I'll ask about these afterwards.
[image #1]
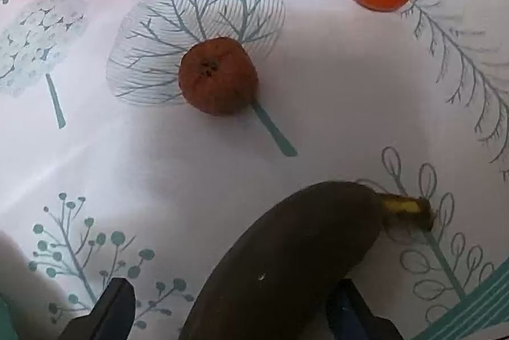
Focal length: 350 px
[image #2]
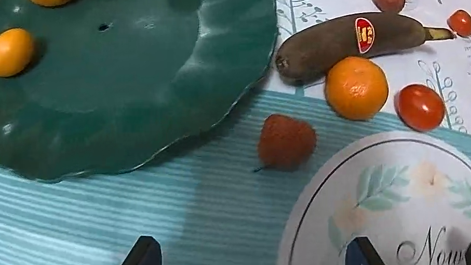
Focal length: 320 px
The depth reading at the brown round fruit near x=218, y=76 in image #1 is 12.4 cm.
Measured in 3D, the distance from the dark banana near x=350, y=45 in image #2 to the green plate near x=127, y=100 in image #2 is 14.4 cm.
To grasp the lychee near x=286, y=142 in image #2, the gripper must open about 2.9 cm.
